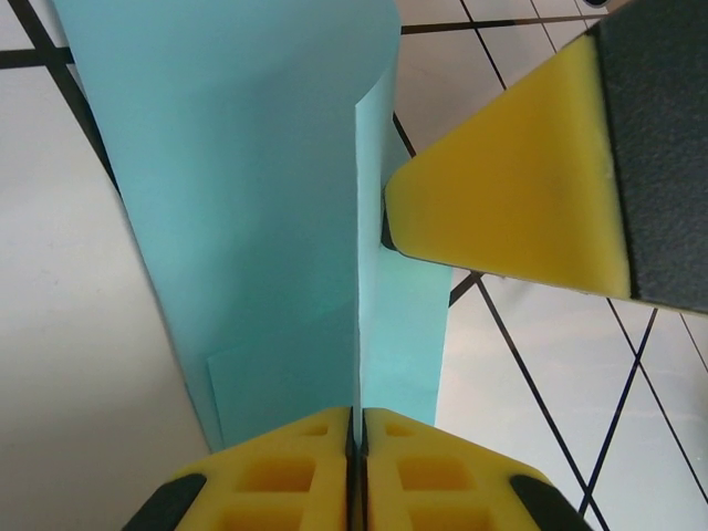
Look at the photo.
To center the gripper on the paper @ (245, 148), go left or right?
Left
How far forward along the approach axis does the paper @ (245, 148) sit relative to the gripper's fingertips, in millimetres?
50 millimetres
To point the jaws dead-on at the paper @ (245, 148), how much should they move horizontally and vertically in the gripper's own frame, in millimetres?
Left 30 millimetres and up 49 millimetres
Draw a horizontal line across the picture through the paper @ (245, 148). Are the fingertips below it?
Yes
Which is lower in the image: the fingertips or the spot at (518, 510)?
The spot at (518, 510)
